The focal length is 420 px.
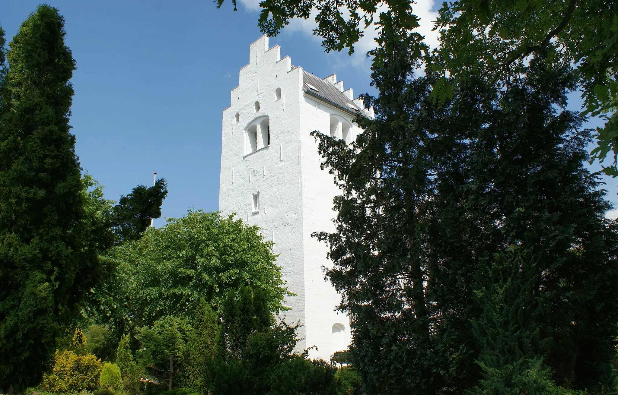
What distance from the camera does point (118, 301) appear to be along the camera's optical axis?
54.7 feet

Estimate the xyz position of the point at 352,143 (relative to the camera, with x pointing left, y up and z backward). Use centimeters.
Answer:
(-128, 157, -1219)

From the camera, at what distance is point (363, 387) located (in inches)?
392

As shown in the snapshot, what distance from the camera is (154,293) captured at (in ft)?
54.4

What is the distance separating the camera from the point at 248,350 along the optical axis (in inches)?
407

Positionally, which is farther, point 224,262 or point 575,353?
point 224,262

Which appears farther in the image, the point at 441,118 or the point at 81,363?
the point at 81,363

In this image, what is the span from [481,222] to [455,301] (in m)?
1.83

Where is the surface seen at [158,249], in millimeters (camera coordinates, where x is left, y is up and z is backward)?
(6532, -2278, -18062)

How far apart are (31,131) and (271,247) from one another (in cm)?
1218

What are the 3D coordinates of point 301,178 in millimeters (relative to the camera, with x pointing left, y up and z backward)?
(359, 971, -21031)

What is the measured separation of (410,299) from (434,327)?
3.15 feet

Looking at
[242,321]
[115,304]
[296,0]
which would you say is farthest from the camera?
[115,304]

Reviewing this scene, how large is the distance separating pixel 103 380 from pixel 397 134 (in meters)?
13.5

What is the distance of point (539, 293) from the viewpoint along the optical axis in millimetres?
8180

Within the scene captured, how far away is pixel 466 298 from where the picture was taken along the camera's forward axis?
30.0 ft

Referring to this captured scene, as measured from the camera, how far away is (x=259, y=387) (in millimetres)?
9961

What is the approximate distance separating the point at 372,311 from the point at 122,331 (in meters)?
17.6

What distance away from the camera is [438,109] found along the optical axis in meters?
9.91

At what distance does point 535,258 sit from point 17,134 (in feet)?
36.3

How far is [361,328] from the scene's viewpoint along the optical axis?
10.1m

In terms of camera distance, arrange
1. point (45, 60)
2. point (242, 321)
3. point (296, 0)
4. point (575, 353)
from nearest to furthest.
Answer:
point (296, 0) < point (575, 353) < point (45, 60) < point (242, 321)

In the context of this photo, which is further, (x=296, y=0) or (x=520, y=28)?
(x=520, y=28)
